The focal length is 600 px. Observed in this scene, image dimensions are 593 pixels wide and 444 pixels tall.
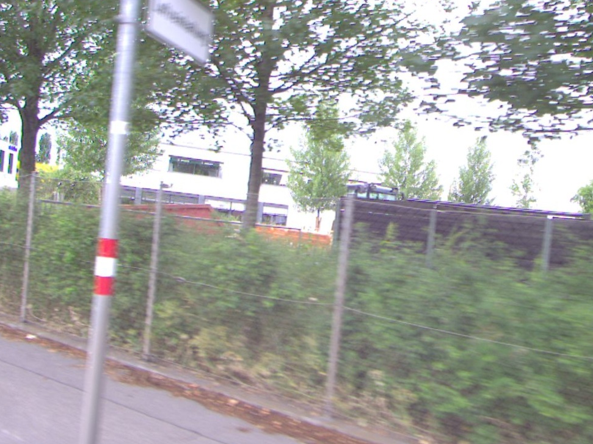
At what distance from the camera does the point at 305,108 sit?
839 centimetres

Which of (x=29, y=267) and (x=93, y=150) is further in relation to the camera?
(x=93, y=150)

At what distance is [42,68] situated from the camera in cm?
1084

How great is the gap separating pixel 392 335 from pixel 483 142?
2.44 m

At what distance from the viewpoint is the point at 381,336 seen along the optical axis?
4.46 meters

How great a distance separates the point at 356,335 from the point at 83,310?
9.47 ft

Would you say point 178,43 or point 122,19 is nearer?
point 122,19

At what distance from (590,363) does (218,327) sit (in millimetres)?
3267

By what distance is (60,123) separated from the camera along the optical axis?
12.1 metres

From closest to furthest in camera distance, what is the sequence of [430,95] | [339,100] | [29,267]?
[430,95] < [29,267] < [339,100]

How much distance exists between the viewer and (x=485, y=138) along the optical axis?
5.71 meters

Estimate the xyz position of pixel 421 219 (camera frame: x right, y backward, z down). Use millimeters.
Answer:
(2469, -11665, -53)

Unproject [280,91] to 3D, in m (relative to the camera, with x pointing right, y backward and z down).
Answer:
(-0.18, -7.98, -1.63)

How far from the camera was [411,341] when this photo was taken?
4.12 meters

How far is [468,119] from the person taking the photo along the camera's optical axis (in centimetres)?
579

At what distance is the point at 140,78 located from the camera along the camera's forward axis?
17.2 ft

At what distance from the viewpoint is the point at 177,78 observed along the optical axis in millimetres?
6560

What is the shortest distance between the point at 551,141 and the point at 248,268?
300cm

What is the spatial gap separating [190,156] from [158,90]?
4524 centimetres

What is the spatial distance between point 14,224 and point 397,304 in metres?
4.88

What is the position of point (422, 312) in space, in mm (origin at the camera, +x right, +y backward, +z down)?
(876, -4072, 601)

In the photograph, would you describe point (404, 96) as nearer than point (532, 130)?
Yes

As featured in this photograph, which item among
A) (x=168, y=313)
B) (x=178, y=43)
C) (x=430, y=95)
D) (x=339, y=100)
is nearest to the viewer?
(x=178, y=43)
